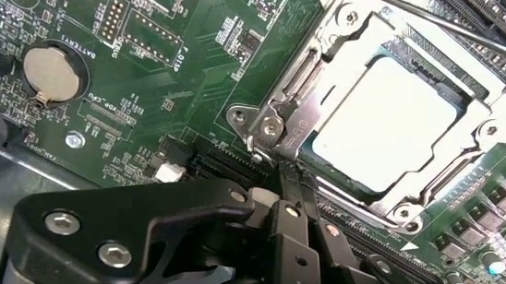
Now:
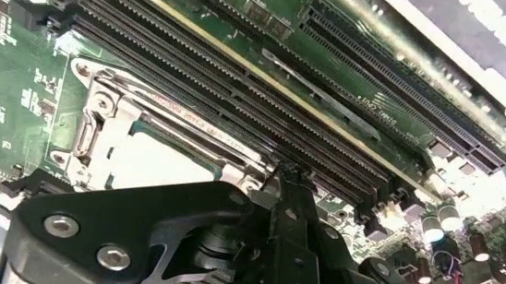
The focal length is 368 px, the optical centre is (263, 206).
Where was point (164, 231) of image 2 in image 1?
on the gripper
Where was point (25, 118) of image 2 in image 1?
[211, 61]
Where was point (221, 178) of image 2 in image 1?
[463, 116]
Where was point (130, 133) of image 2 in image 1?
[368, 63]
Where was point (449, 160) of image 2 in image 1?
out of view
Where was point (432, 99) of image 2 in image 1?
out of view
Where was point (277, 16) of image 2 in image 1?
out of view
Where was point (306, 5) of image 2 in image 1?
out of view
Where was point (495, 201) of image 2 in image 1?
out of view
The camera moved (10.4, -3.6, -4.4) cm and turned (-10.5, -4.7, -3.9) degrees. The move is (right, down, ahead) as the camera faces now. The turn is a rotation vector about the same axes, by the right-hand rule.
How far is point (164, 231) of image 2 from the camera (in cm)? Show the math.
Same point in image 1: it moves with the camera, so can't triangulate
Estimated depth ≈ 8.9 cm
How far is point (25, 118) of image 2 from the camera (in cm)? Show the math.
Same point in image 1: (211, 61)
Lens distortion: small
Without the rotation = (211, 61) rotated by (10.5, 4.7, 3.9) degrees = (251, -25)
Parallax in x = 251 − 25 = 226 px
Pixels from centre = 251 − 263 = -12 px
Depth = (focal length × move right − pixels from centre × move ahead) / parallax = (368 × 10.4 − (-12) × (-4.4)) / 226 = (3827.2 − 52.8) / 226 = 3774.4 / 226 = 16.7 cm
